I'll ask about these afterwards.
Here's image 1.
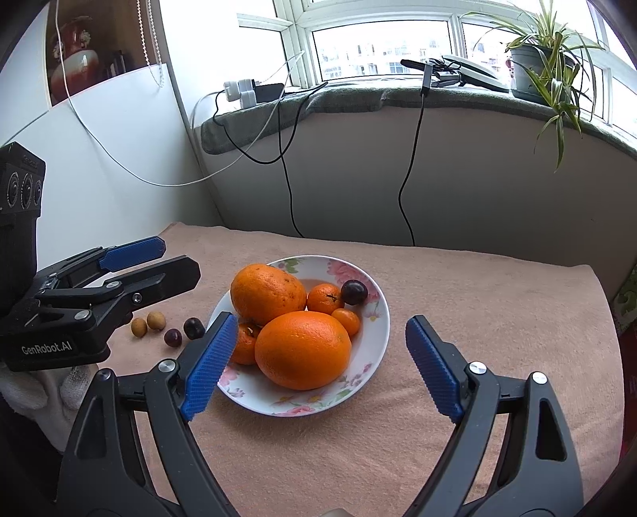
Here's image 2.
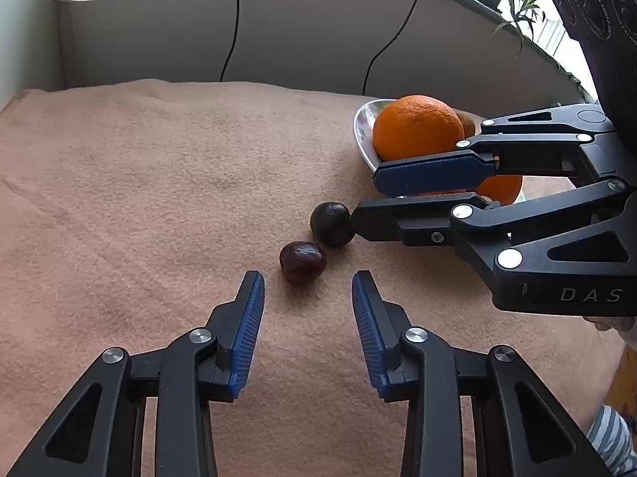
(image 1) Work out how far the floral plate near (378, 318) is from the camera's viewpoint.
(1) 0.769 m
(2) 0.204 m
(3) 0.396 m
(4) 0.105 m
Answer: (2)
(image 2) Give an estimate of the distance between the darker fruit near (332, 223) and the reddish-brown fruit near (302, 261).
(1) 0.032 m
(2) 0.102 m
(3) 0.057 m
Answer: (1)
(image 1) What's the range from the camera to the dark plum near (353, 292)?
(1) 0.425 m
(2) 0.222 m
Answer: (2)
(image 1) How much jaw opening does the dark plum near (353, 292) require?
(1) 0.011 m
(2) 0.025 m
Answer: (2)
